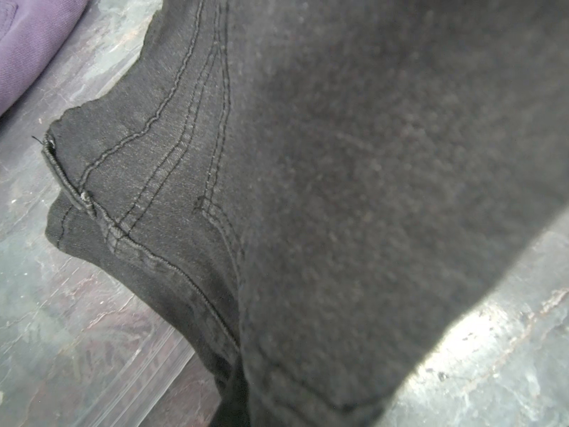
(1) I want the depth gap: how far behind pixel x=259, y=372 is pixel x=209, y=351? (Unit: m) Digits only.
Solution: 0.070
(2) What distance is pixel x=61, y=273 from the camera at? (Unit: m) Digits only.
Solution: 0.162
(3) If I'm looking through this camera, how far away is pixel x=33, y=293? (Unit: m) Digits only.
Solution: 0.162
(4) Who's farther from the camera here, pixel x=533, y=405 or pixel x=18, y=330?
Solution: pixel x=18, y=330
